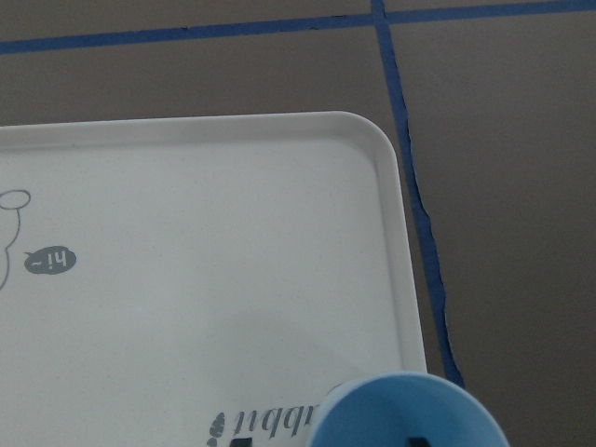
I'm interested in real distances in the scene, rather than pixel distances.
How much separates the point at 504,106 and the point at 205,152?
0.646ft

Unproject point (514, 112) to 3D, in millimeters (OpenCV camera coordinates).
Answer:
(142, -75, 285)

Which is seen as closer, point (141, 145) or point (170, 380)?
point (170, 380)

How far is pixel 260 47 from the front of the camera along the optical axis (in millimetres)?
290

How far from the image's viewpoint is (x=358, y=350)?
240mm

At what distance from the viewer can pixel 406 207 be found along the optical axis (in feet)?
0.870

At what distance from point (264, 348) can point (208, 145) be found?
0.415ft

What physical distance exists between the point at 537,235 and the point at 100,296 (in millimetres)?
260

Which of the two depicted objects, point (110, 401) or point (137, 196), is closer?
point (110, 401)

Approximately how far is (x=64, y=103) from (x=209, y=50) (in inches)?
3.87

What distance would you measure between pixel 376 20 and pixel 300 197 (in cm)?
14.1

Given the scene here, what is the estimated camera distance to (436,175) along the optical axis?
0.888 ft

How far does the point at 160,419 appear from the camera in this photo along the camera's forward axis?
0.745ft

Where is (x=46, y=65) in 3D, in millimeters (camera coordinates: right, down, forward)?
(-164, -104, 280)

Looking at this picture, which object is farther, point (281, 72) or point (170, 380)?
point (281, 72)

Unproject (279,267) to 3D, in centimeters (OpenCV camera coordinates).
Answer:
(-1.1, 2.4, 25.0)

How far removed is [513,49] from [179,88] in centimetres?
22.8

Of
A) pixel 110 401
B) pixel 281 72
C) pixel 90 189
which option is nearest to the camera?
pixel 110 401

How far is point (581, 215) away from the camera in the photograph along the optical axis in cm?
26.8

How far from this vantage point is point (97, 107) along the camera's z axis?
0.273 meters

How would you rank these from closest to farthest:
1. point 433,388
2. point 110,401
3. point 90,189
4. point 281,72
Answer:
point 433,388 < point 110,401 < point 90,189 < point 281,72

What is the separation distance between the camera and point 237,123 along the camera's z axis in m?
0.270

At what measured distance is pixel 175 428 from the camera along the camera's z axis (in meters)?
0.226
